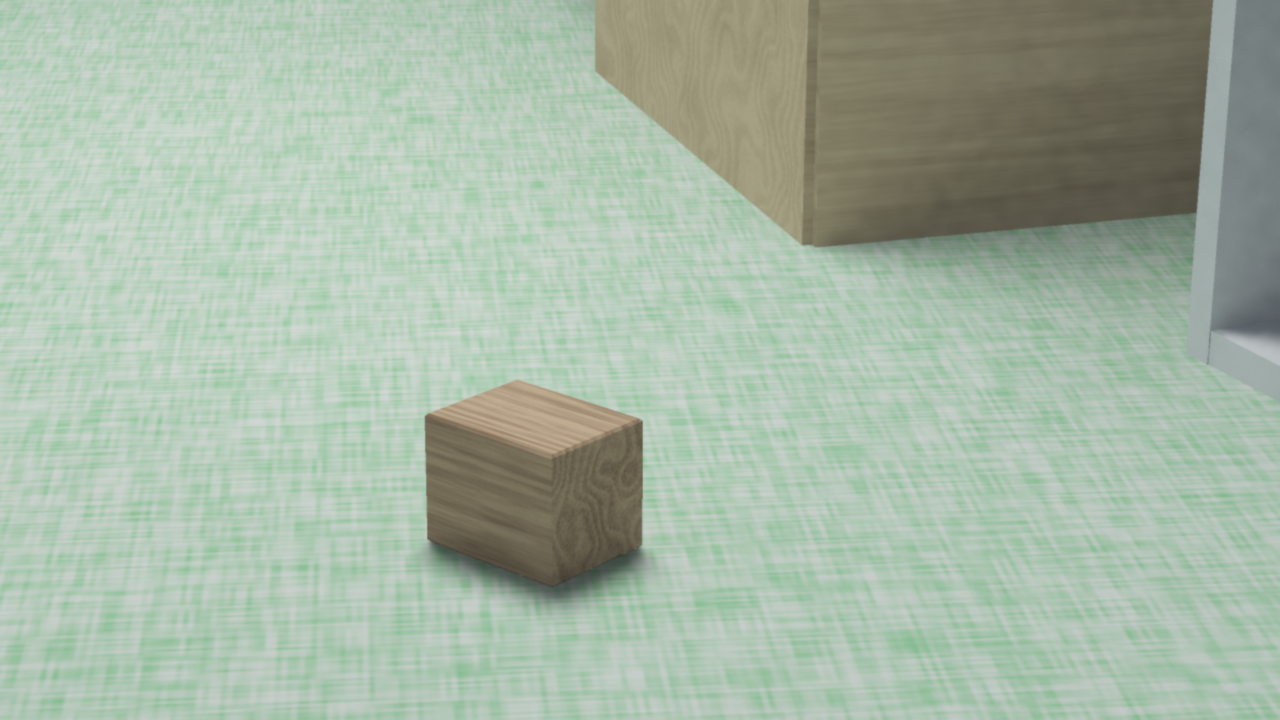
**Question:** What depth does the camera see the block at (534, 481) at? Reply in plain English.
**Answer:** Estimated at 67 cm.

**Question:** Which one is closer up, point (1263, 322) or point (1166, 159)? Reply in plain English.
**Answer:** Going with point (1263, 322).

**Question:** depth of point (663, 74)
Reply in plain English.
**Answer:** Roughly 107 cm from the viewpoint.

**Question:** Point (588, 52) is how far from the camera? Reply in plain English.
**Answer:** About 119 cm from the camera.

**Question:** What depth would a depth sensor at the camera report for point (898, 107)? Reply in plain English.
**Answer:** 93 cm from the camera.

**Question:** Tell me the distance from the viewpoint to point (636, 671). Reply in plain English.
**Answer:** It's 63 cm away.

